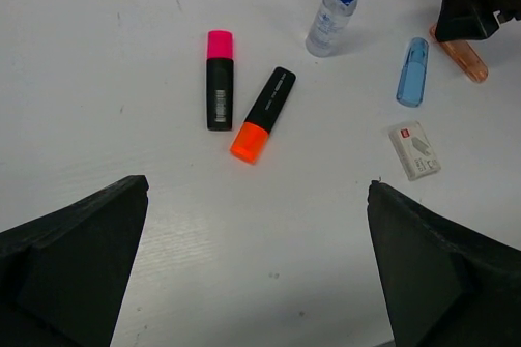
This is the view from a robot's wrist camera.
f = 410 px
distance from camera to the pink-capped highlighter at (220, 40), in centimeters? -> about 41.1 centimeters
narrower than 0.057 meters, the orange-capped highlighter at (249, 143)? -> yes
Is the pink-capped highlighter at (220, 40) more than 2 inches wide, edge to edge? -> no
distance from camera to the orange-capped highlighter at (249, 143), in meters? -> about 0.381 meters
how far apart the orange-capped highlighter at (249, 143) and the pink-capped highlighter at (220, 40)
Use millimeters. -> about 112 millimeters
